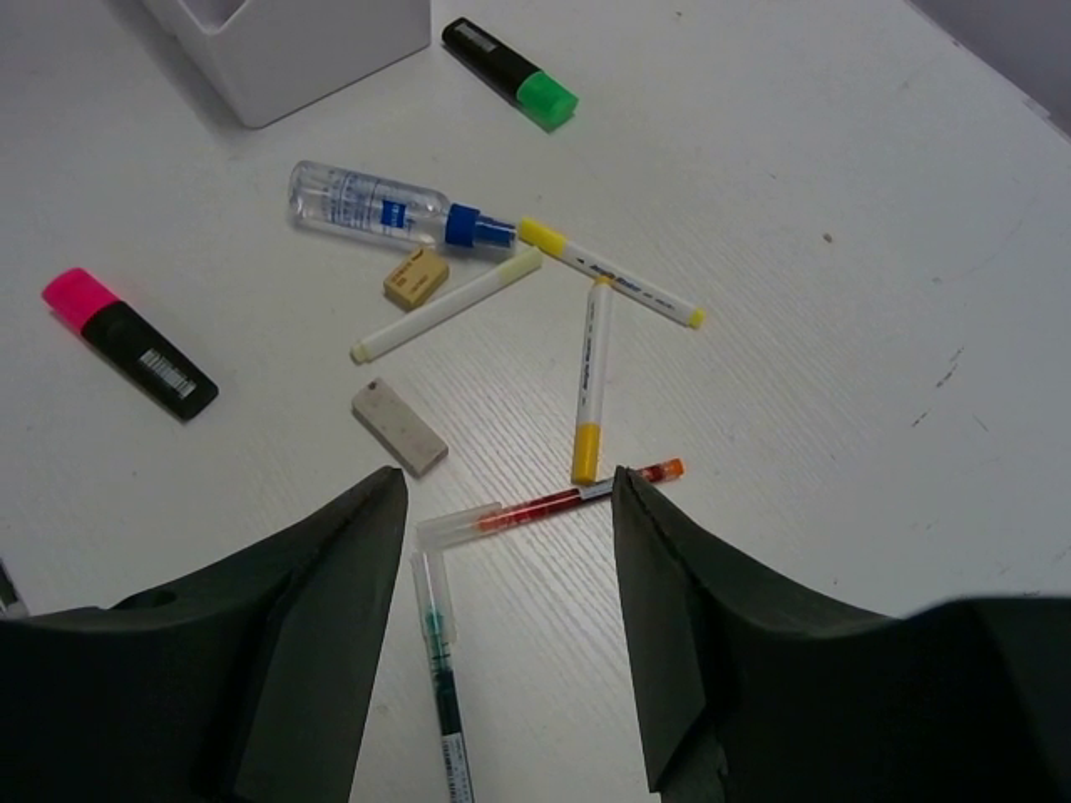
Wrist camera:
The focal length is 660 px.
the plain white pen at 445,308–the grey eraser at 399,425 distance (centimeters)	7
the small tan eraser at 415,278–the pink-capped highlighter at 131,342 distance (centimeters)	15
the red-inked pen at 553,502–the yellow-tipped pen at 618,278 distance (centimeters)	14
